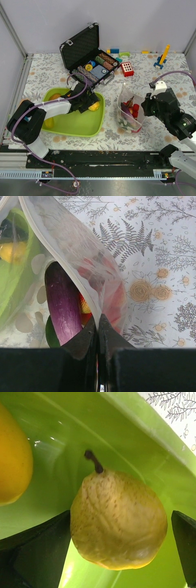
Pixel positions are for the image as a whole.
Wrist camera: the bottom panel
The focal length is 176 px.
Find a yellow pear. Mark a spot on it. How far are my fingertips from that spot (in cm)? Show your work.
Where the fingertips would meet: pixel (121, 513), depth ≈ 14.9 cm
Yellow pear: pixel (118, 518), depth ≈ 10.5 cm
Ahead = object depth − fingertip depth = 10.5 − 14.9 = -4.4 cm
Right of the fingertips ≈ -0.2 cm
Down from the fingertips ≈ -0.3 cm
Total distance = √(ahead² + right² + down²) = √((-4.4)² + (-0.2)² + (-0.3)²) = 4.4 cm
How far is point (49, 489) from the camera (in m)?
0.133
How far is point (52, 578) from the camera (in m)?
0.105
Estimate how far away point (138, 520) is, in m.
0.108
